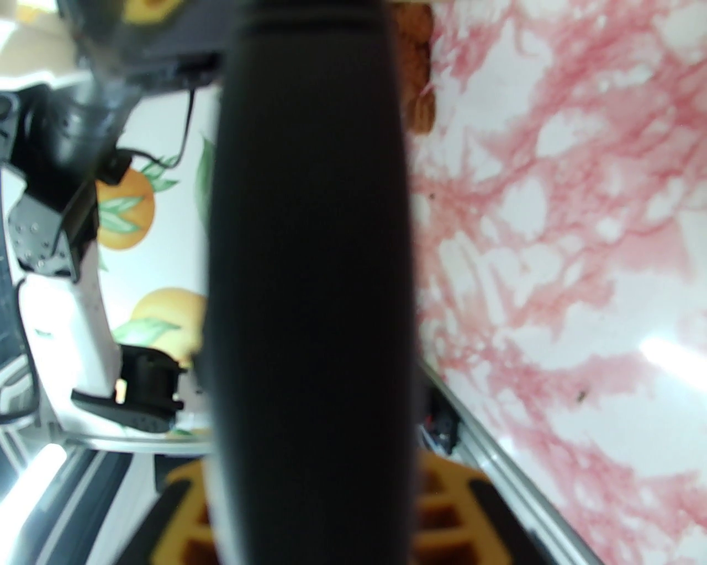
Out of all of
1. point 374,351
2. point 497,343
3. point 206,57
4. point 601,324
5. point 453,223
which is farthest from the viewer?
point 453,223

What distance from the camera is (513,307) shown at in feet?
0.852

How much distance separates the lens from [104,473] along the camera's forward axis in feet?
8.042

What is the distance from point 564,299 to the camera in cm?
19.5

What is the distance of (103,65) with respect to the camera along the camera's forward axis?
0.099 metres

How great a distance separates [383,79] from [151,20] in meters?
0.090

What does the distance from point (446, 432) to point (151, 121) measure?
788 mm

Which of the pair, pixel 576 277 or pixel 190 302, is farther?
pixel 190 302

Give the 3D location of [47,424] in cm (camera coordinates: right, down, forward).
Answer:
(-204.3, 113.8, 178.5)

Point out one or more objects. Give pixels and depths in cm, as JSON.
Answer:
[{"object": "utility knife", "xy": [310, 248], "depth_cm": 3.5}]

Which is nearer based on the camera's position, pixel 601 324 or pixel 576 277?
pixel 601 324

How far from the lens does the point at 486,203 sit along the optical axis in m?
0.284

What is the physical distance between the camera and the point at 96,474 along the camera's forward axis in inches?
89.67

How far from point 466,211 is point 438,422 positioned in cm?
28.2

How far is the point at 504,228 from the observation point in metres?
0.261

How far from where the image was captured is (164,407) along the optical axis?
34.6 centimetres

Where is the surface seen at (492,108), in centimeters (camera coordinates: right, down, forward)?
(12.3, -12.0, 24.1)

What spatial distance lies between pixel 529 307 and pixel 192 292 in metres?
0.681
